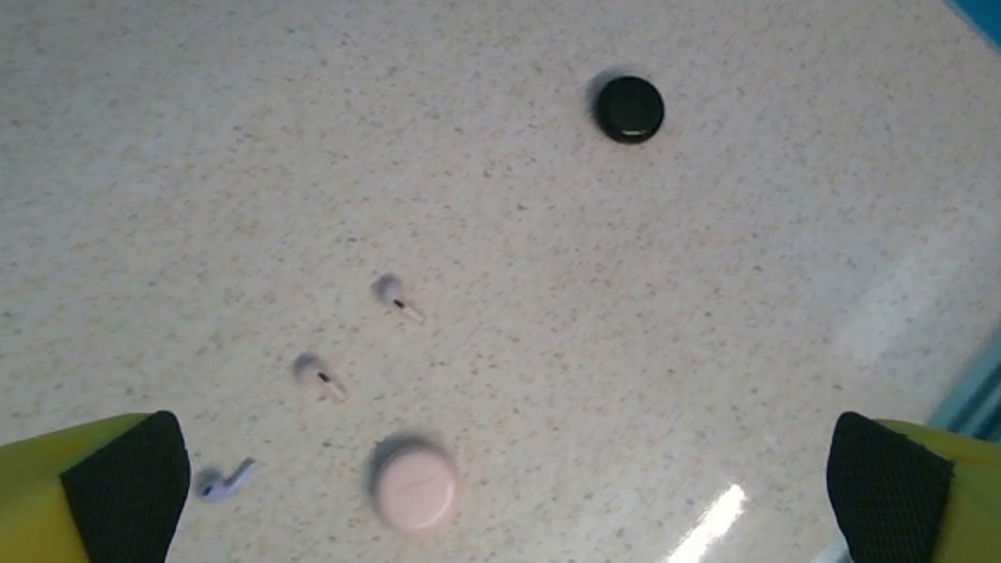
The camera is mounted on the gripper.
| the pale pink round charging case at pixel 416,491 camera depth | 14.9 inches. |
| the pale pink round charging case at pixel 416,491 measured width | 1.9 inches. |
